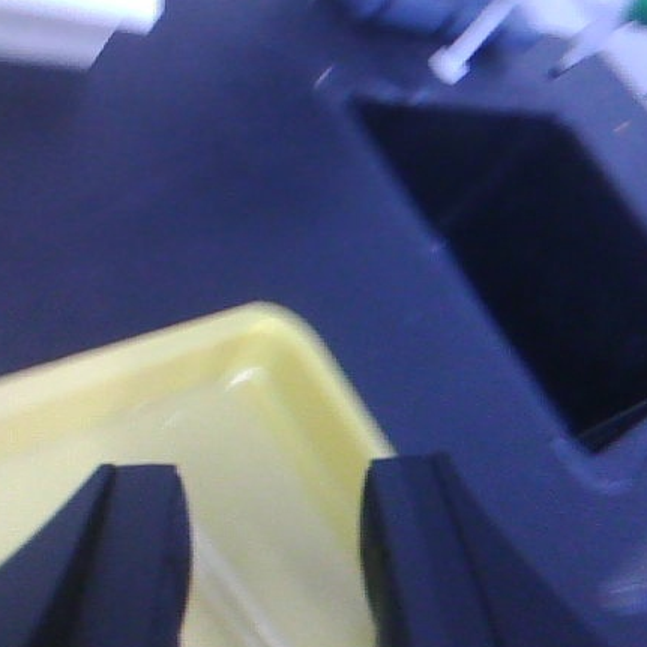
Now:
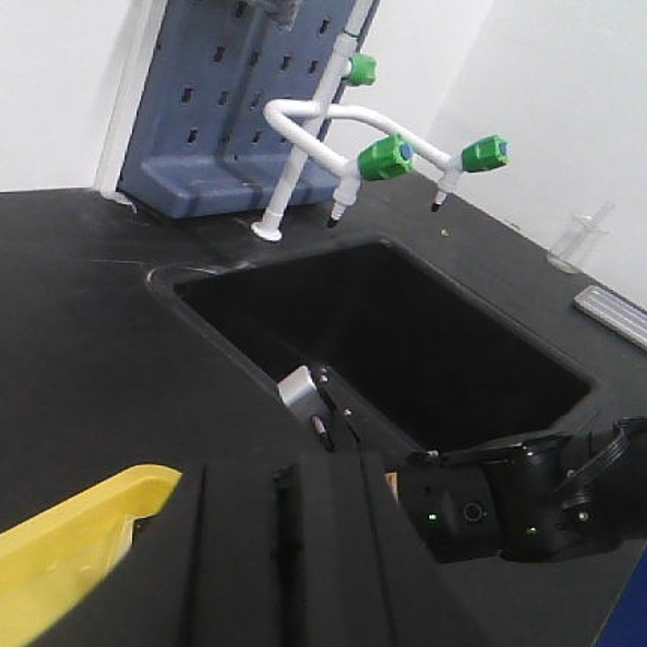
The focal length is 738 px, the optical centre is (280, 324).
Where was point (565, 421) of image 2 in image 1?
out of view
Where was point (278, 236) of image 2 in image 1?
[459, 75]
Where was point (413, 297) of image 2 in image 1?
[570, 192]
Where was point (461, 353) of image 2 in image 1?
[601, 269]
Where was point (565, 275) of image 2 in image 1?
out of view
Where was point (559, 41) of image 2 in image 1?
out of view
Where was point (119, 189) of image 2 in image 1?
out of view
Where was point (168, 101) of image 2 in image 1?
out of view
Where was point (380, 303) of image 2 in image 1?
[528, 188]
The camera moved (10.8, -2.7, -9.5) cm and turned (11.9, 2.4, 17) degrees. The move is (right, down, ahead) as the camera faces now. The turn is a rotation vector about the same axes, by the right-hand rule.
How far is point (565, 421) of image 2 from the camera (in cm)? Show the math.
In image 1: out of view, so can't triangulate
Depth ≈ 91.5 cm
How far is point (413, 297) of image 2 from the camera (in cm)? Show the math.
In image 1: (570, 192)
Lens distortion: small
Without the rotation = (570, 192) rotated by (-11.9, -2.4, -17) degrees = (501, 274)
Shift in x = 501 - 413 = 88 px
Pixels from centre = 501 - 280 = 221 px
Depth = (focal length · move right - pixels from centre · move ahead) / shift = (738 · 10.8 - 221 · (-9.5)) / 88 = (7970.4 - (-2099.5)) / 88 = 10069.9 / 88 = 114.4 cm
